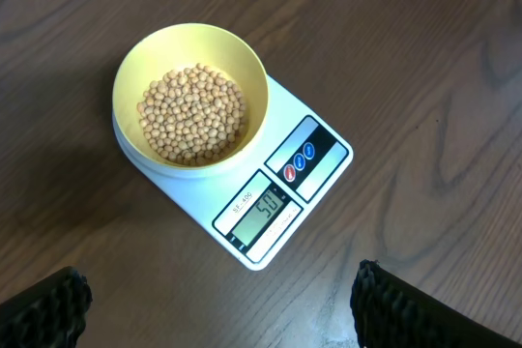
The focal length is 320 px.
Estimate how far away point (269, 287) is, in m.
0.287
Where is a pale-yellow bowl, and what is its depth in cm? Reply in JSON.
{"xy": [184, 44], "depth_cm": 26.8}
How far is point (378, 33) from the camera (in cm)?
35.3
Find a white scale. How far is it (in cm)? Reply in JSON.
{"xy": [250, 203], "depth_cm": 28.5}
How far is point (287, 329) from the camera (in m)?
0.279
